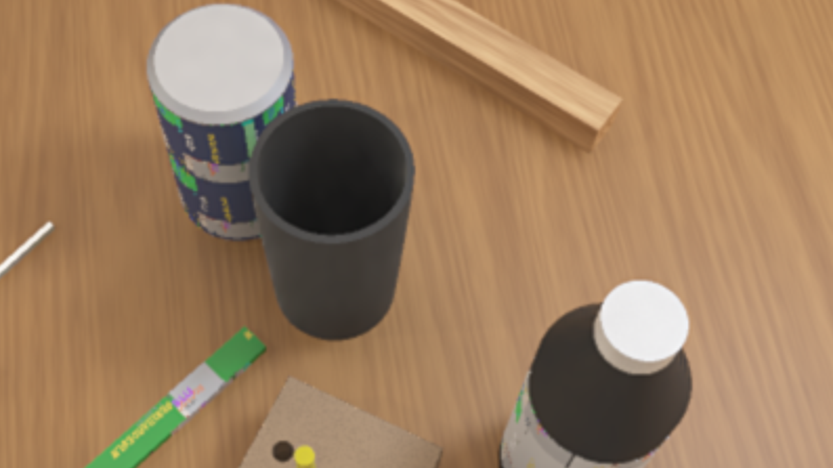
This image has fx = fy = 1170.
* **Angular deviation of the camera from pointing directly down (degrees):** 27
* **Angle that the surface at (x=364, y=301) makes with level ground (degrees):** 88
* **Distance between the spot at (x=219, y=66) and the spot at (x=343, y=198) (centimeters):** 10.1
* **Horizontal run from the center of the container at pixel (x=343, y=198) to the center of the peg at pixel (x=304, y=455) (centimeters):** 11.9
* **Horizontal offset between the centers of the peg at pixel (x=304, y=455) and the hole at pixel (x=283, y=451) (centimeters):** 2.0
